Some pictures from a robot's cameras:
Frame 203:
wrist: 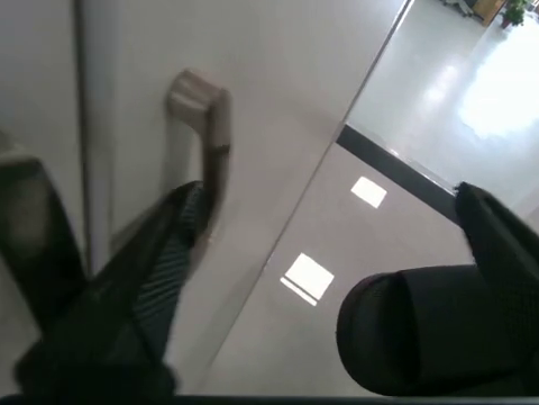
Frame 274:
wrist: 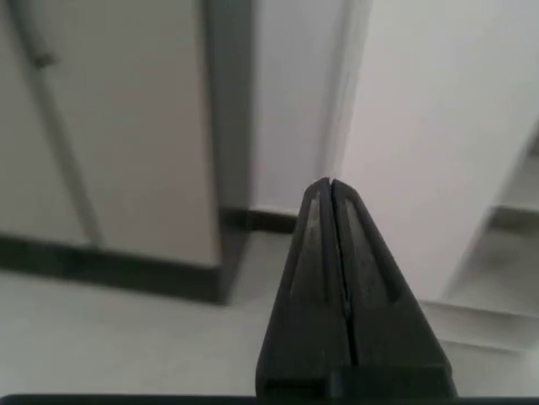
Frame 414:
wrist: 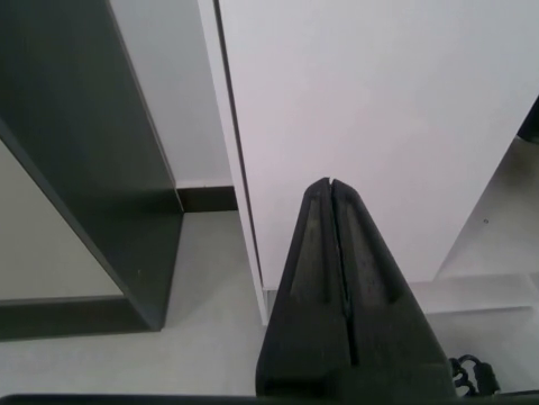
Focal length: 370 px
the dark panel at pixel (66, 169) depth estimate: 41.8 cm
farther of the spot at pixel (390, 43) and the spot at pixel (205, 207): the spot at pixel (205, 207)
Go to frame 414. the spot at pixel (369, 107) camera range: 31.1 cm
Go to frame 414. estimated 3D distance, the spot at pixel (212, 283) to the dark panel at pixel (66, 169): 37.5 cm
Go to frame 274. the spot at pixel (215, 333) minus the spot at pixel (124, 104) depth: 25.1 cm
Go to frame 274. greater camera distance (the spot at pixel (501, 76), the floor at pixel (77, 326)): the floor at pixel (77, 326)
